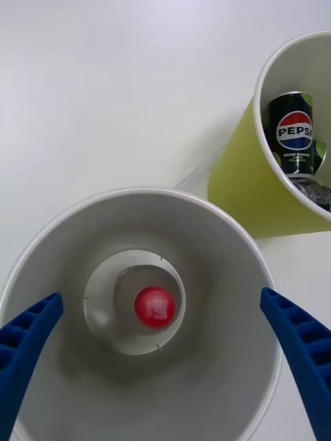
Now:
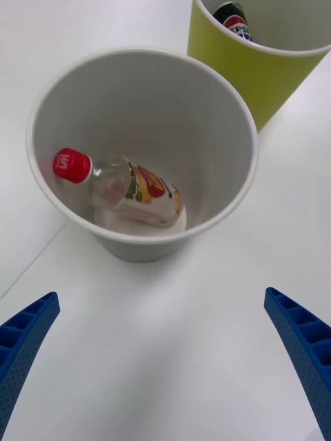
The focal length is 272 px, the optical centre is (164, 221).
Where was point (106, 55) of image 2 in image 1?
[123, 194]
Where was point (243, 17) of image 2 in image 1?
[309, 115]
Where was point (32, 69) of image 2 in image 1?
[51, 95]
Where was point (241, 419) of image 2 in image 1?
out of view
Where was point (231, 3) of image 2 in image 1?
[299, 94]
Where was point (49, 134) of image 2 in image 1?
[32, 281]
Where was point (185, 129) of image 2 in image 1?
[205, 256]
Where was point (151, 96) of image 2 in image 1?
[172, 222]
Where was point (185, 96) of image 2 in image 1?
[213, 239]
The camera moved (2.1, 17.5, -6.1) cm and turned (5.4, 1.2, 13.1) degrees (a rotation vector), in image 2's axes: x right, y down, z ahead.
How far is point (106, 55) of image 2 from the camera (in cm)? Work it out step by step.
Match in image 1: (123, 194)
Lens distortion: small
Without the rotation = (123, 194) rotated by (-5.4, -1.2, -13.1) degrees = (115, 230)
Parallax in y = 230 - 55 = 175 px
Pixels from centre = 230 - 221 = 9 px
Depth = (focal length * move down - pixels from centre * move ahead) / parallax = (272 * 17.5 - 9 * (-6.1)) / 175 = (4760 - (-54.9)) / 175 = 4814.9 / 175 = 27.5 cm
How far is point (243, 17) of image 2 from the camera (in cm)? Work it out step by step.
Match in image 1: (309, 115)
Lens distortion: small
Without the rotation = (309, 115) rotated by (-5.4, -1.2, -13.1) degrees = (273, 117)
Parallax in y = 117 - 17 = 100 px
Pixels from centre = 117 - 221 = -104 px
Depth = (focal length * move down - pixels from centre * move ahead) / parallax = (272 * 17.5 - (-104) * (-6.1)) / 100 = (4760 - 634.4) / 100 = 4125.6 / 100 = 41.3 cm
